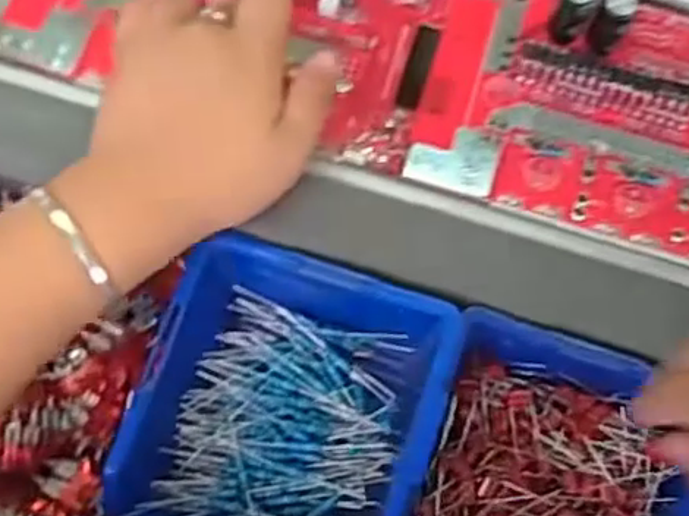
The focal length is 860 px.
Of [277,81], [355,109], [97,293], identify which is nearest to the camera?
[97,293]

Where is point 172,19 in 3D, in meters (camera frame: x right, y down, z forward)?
(-0.068, -0.094, 0.352)

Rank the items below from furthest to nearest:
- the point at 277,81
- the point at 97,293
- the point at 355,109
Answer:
1. the point at 355,109
2. the point at 277,81
3. the point at 97,293

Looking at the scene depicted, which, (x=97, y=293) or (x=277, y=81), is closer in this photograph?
(x=97, y=293)

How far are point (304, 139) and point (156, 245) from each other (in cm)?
7.4

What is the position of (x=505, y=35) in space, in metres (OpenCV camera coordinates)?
(0.078, -0.106, 0.423)

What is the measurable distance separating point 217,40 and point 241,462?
0.582 feet

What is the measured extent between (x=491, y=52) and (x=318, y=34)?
0.083 m

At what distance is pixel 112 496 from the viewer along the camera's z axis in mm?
346

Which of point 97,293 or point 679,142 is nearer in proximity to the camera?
point 97,293

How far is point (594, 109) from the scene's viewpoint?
1.356 feet

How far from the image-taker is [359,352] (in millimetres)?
401

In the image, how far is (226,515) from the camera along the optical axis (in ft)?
1.191

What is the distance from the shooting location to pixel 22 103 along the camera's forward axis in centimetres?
39.6

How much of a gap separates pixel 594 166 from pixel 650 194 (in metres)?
0.029

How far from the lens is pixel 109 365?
387mm

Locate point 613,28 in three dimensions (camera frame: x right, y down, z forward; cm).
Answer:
(12.4, -10.4, 40.2)

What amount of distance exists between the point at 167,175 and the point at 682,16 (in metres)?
0.270

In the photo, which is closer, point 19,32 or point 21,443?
point 21,443

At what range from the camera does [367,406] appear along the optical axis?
390 millimetres

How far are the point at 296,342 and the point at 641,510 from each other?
6.66 inches

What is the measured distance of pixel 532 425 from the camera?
375 mm

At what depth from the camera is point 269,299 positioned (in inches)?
15.99
